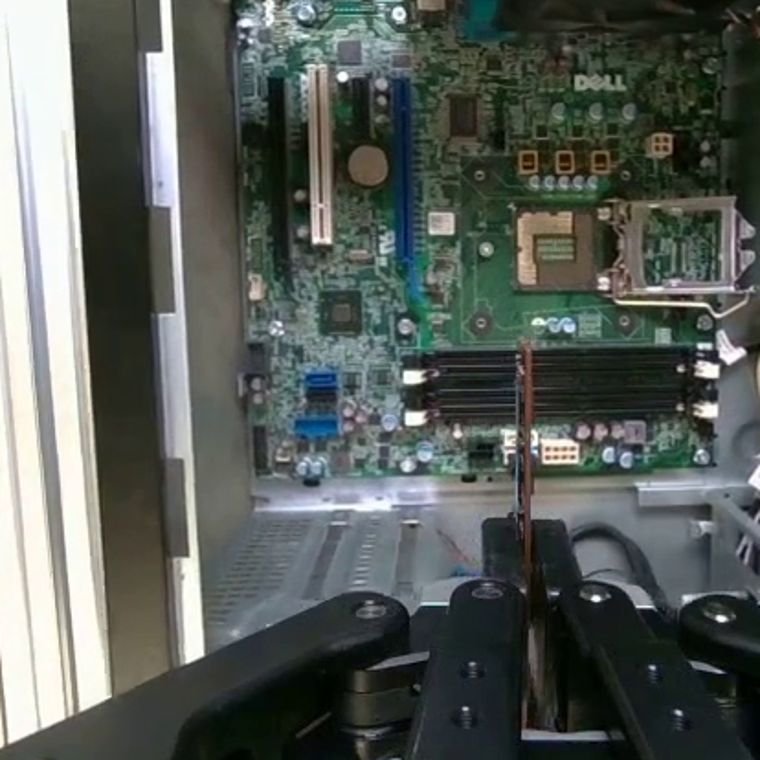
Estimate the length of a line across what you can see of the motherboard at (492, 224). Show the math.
Real size ≈ 24.3 cm
Endpoints: (245, 229), (734, 221)
Size in the image = √((734 − 245)² + (229 − 221)²) = 489 px
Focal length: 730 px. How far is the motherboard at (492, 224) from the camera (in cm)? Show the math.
Distance = focal length × real size / size in the image = 730 × 24.3 / 489 = 36.3 cm
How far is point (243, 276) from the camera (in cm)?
37.0
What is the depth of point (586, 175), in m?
0.37
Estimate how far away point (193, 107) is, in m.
0.31
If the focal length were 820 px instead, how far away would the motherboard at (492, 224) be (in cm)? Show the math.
Distance = focal length × real size / size in the image = 820 × 24.3 / 489 = 40.7 cm
